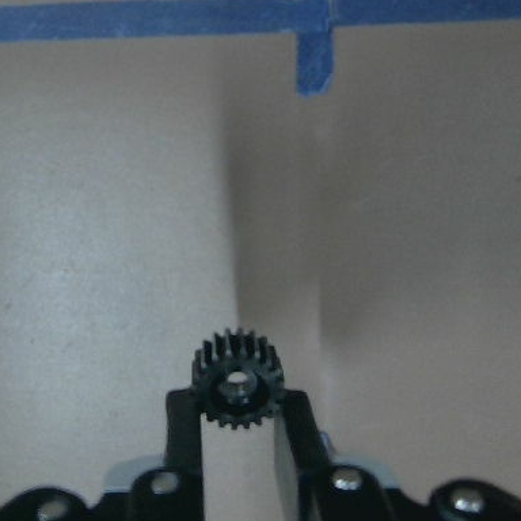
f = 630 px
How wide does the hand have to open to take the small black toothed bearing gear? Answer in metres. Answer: 0.023
